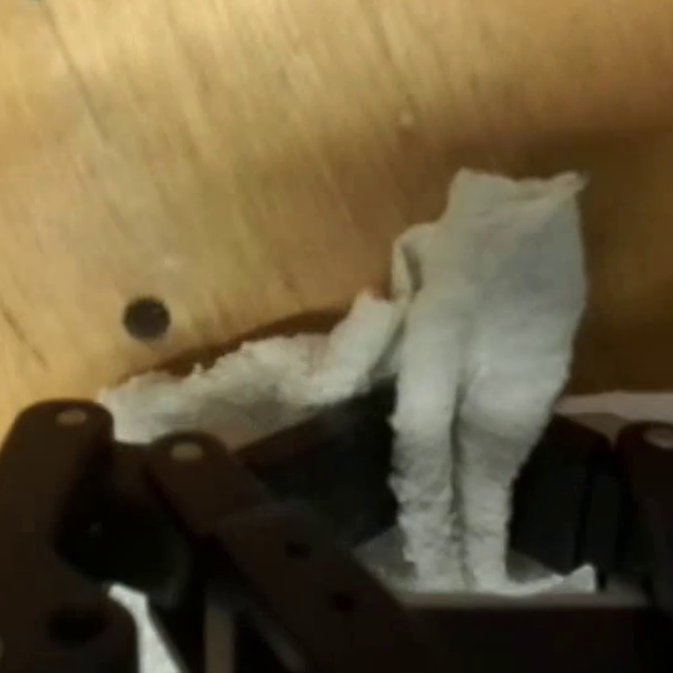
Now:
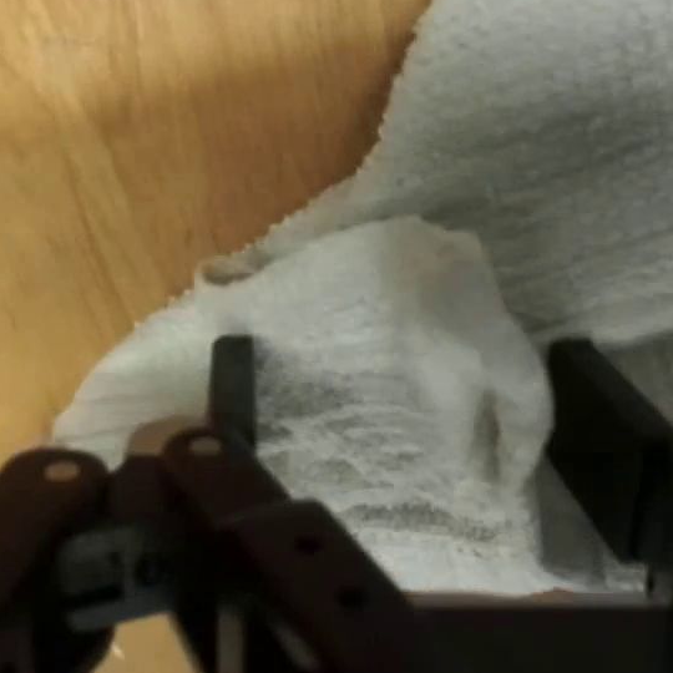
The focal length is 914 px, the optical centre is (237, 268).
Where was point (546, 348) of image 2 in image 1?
moved
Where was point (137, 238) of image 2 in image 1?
out of view
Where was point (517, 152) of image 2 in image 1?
out of view
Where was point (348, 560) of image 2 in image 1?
on the gripper
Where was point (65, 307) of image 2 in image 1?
out of view
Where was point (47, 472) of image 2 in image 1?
on the gripper
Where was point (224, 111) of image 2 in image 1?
out of view
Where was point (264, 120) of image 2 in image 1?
out of view
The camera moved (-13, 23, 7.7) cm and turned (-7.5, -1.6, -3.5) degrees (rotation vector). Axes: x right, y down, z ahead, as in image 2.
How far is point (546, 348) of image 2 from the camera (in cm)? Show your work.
Match in image 1: it moved, so can't triangulate
Depth ≈ 16.9 cm
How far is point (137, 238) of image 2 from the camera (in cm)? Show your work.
Match in image 1: out of view, so can't triangulate
Depth ≈ 18.7 cm
